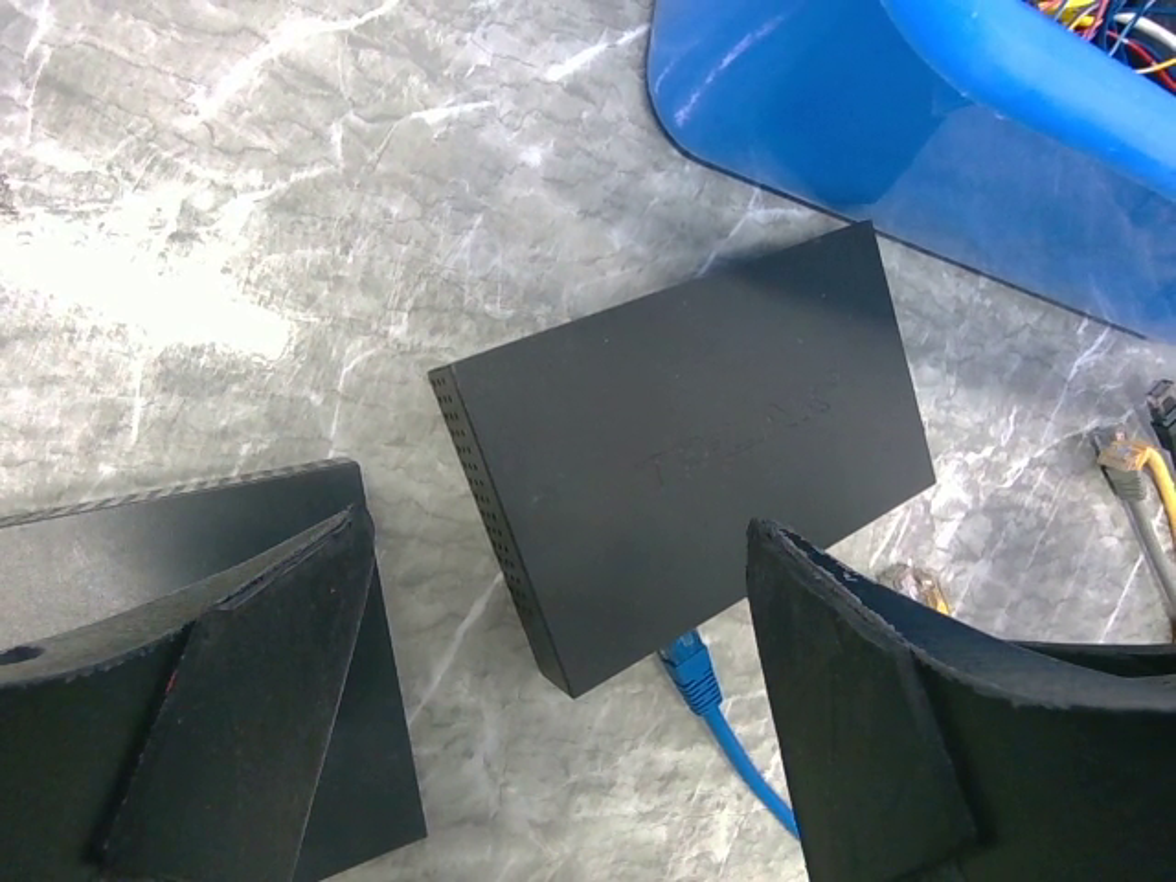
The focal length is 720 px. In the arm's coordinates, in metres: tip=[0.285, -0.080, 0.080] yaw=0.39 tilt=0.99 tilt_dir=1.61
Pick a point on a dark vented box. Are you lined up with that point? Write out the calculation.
Dark vented box: pixel (621, 436)
Going straight down, the gripper lands at: (457, 510)
Error right in the picture ≈ 0.040 m
Error up in the picture ≈ 0.021 m
Picture right, in the arm's axes = (cos(yaw), sin(yaw)) = (cos(0.39), sin(0.39)) = (0.925, 0.380)
Picture up, in the arm's axes = (-sin(yaw), cos(yaw)) = (-0.380, 0.925)
Move = error right × picture right + error up × picture up = 0.040 × (0.925, 0.380) + 0.021 × (-0.380, 0.925) = (0.029, 0.035) m
Goal = tip + move = (0.285, -0.080) + (0.029, 0.035) = (0.314, -0.045) m
Distance to move = √(0.029² + 0.035²) = 0.045 m
Lined up (within 0.02 m)? 0.045 ≥ 0.02, so no
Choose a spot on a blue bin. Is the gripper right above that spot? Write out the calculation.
Blue bin: pixel (961, 124)
Going straight down, the gripper lands at: (457, 510)
Error right in the picture ≈ 0.091 m
Error up in the picture ≈ 0.095 m
Picture right, in the arm's axes = (cos(yaw), sin(yaw)) = (cos(0.39), sin(0.39)) = (0.925, 0.380)
Picture up, in the arm's axes = (-sin(yaw), cos(yaw)) = (-0.380, 0.925)
Move = error right × picture right + error up × picture up = 0.091 × (0.925, 0.380) + 0.095 × (-0.380, 0.925) = (0.048, 0.122) m
Goal = tip + move = (0.285, -0.080) + (0.048, 0.122) = (0.333, 0.042) m
Distance to move = √(0.048² + 0.122²) = 0.131 m
Lined up (within 0.02 m)? 0.131 ≥ 0.02, so no
